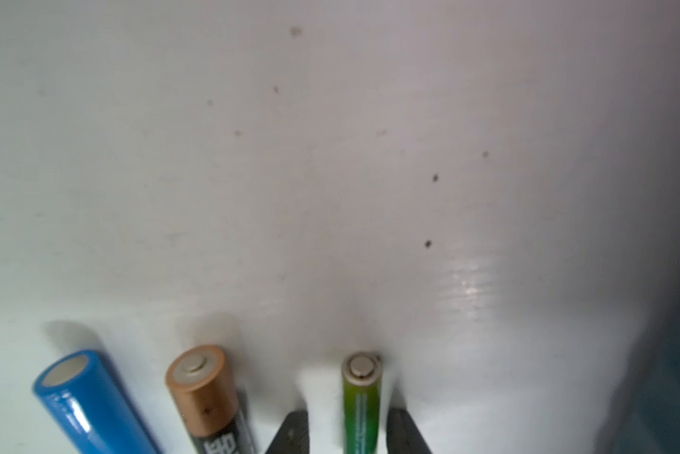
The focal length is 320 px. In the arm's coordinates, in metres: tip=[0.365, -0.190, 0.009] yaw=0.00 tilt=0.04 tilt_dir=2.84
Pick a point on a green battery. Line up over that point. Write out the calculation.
Green battery: at (362, 418)
Spot straight below the gripper: (351, 426)
Gap right in the image: about 0.003 m
Gap up in the image: about 0.016 m
Image right, in the arm's axes = (cos(yaw), sin(yaw)) = (cos(0.00), sin(0.00)) = (1.000, 0.000)
Image up, in the arm's axes = (-sin(yaw), cos(yaw)) = (0.000, 1.000)
Move = gap right * image right + gap up * image up = 0.003 * (1.000, 0.000) + 0.016 * (0.000, 1.000) = (0.003, 0.016) m
Target = tip + move = (0.365, -0.190) + (0.003, 0.016) = (0.368, -0.174) m
Length of the move = sqrt(0.003^2 + 0.016^2) = 0.016 m
Lined up already (within 0.02 m)? 0.016 < 0.02, so yes
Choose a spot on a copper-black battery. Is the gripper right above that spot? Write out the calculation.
Copper-black battery: at (211, 418)
Spot straight below the gripper: (351, 426)
Gap right in the image: about -0.034 m
Gap up in the image: about 0.018 m
Image right, in the arm's axes = (cos(yaw), sin(yaw)) = (cos(0.00), sin(0.00)) = (1.000, 0.000)
Image up, in the arm's axes = (-sin(yaw), cos(yaw)) = (0.000, 1.000)
Move = gap right * image right + gap up * image up = -0.034 * (1.000, 0.000) + 0.018 * (0.000, 1.000) = (-0.034, 0.018) m
Target = tip + move = (0.365, -0.190) + (-0.034, 0.018) = (0.331, -0.172) m
Length of the move = sqrt((-0.034)^2 + 0.018^2) = 0.038 m
Lined up (within 0.02 m)? 0.038 >= 0.02, so no
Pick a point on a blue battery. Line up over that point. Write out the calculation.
Blue battery: at (99, 427)
Spot straight below the gripper: (351, 426)
Gap right in the image: about -0.067 m
Gap up in the image: about 0.011 m
Image right, in the arm's axes = (cos(yaw), sin(yaw)) = (cos(0.00), sin(0.00)) = (1.000, 0.000)
Image up, in the arm's axes = (-sin(yaw), cos(yaw)) = (0.000, 1.000)
Move = gap right * image right + gap up * image up = -0.067 * (1.000, 0.000) + 0.011 * (0.000, 1.000) = (-0.067, 0.011) m
Target = tip + move = (0.365, -0.190) + (-0.067, 0.011) = (0.298, -0.179) m
Length of the move = sqrt((-0.067)^2 + 0.011^2) = 0.068 m
Lined up already (within 0.02 m)? 0.068 >= 0.02, so no
